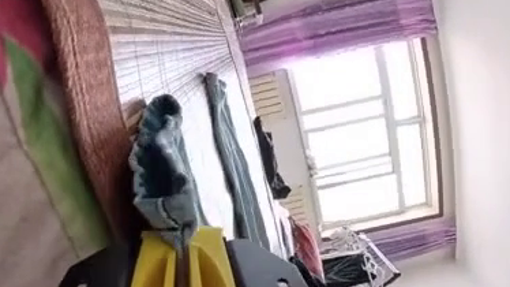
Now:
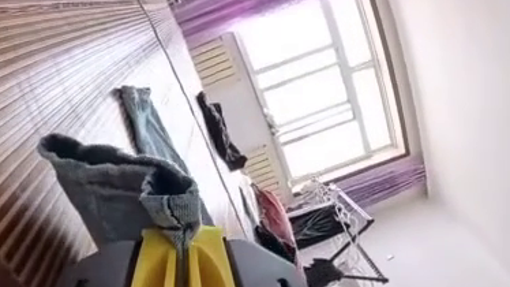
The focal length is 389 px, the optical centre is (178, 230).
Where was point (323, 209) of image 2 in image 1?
[351, 257]
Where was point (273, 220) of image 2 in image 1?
[307, 255]
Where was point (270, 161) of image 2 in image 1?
[304, 203]
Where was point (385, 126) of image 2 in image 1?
[422, 183]
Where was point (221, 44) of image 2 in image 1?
[273, 80]
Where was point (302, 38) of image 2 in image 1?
[352, 86]
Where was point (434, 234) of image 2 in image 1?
out of view
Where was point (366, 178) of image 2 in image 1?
[397, 233]
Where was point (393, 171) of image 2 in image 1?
[424, 230]
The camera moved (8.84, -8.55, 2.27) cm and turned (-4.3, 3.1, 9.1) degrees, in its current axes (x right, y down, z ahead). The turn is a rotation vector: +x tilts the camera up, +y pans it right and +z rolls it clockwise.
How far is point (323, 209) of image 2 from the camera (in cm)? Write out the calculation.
Match in image 1: (351, 257)
Lens distortion: too large to triangulate
Depth ≈ 432.5 cm
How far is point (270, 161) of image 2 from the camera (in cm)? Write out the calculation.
Match in image 1: (304, 203)
Lens distortion: small
Corrected for the turn = (304, 203) rotated by (4.3, -3.1, -9.1) degrees = (274, 156)
Disparity in y = 156 - 161 = -5 px, too small to triangulate
Depth ≈ 545.1 cm
